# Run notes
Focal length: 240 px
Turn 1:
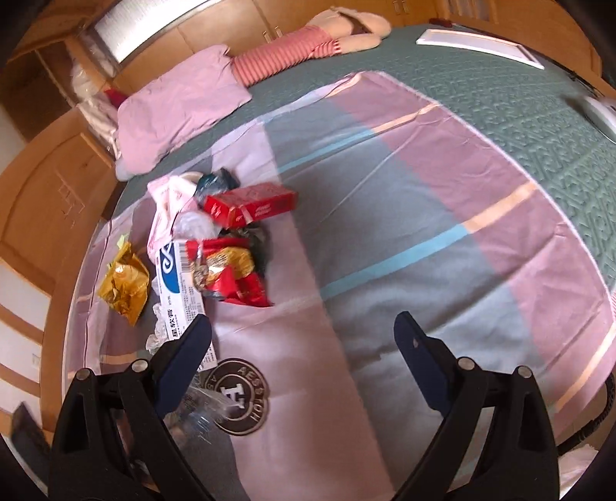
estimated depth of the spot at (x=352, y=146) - 0.31 metres
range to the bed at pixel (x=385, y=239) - 0.22 metres
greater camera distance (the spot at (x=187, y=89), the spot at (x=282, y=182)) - the spot at (x=187, y=89)
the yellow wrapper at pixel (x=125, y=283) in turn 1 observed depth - 0.29 metres
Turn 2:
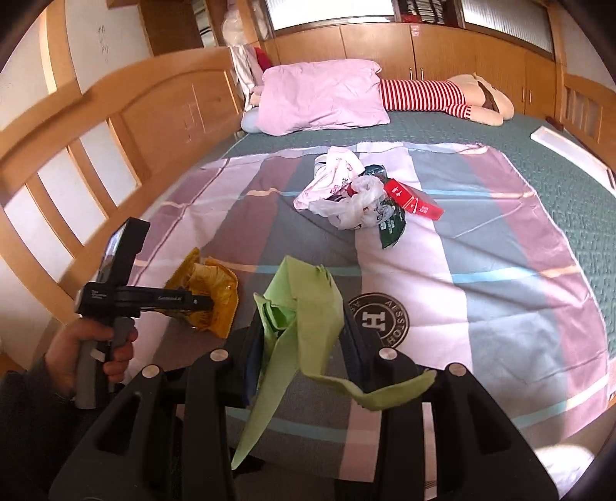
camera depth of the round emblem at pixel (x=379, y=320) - 0.26 metres
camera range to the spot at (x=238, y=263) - 0.37 metres
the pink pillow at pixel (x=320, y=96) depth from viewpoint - 0.75 metres
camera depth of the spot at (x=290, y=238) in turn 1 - 0.26 metres
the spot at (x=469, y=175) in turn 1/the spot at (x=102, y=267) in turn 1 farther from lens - the spot at (x=102, y=267) in turn 1
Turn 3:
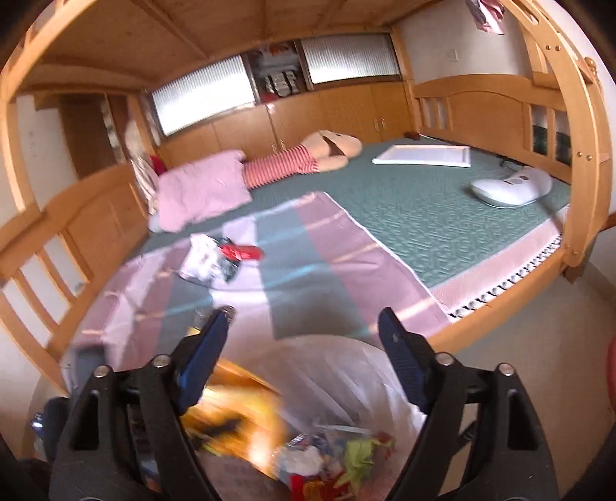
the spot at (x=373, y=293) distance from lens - 0.42 metres
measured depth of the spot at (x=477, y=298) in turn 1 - 0.16 metres
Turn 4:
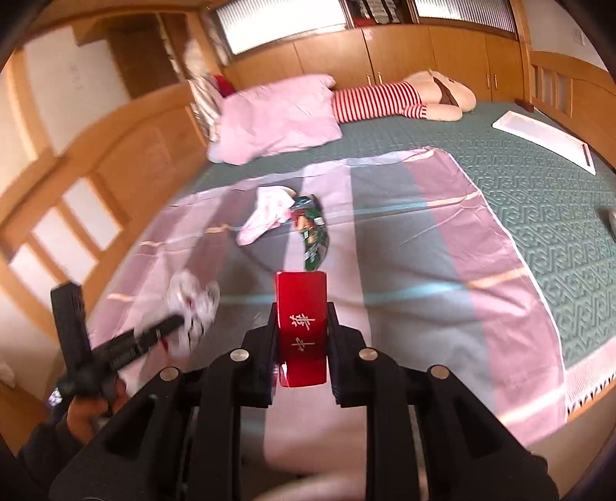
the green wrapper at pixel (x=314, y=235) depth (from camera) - 0.42 metres
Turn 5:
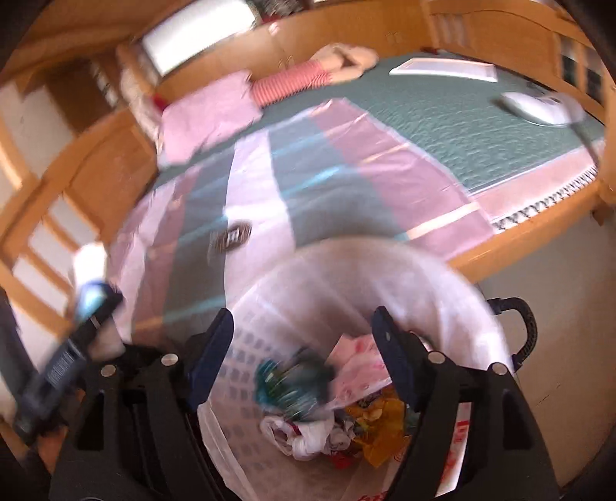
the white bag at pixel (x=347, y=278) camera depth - 0.25 metres
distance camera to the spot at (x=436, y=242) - 0.29 metres
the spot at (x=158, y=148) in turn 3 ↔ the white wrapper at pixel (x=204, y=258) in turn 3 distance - 1.35 metres
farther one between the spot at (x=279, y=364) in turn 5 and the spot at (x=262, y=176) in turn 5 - the spot at (x=262, y=176) in turn 5
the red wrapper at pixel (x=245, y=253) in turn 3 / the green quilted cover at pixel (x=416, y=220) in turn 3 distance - 0.47 metres
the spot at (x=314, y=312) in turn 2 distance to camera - 0.10 metres
